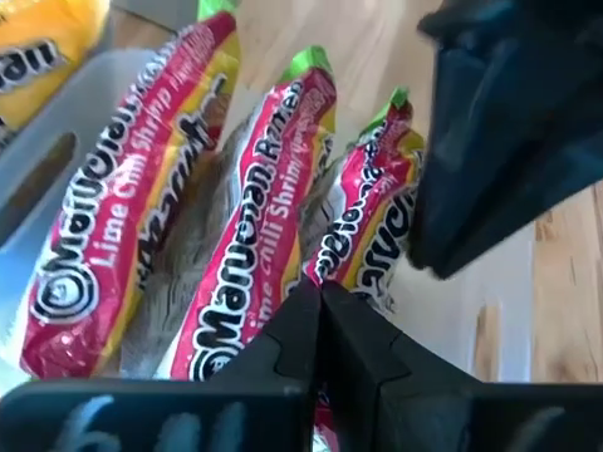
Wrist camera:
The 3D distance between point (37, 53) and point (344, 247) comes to 5.1 in.
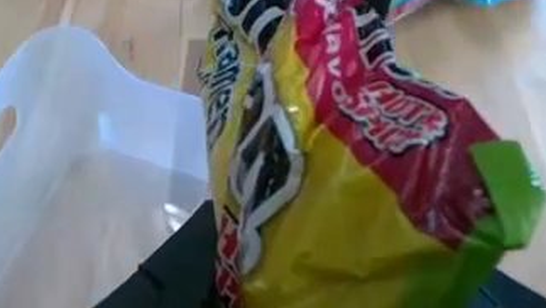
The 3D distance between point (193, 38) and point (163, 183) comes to 4.5 in.
